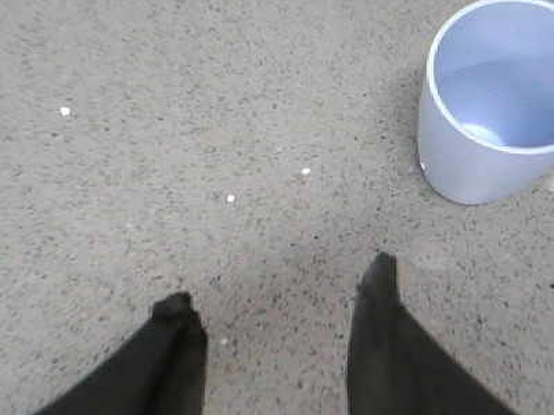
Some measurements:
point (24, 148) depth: 41.3 cm
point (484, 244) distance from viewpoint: 37.7 cm
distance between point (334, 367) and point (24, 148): 22.5 cm
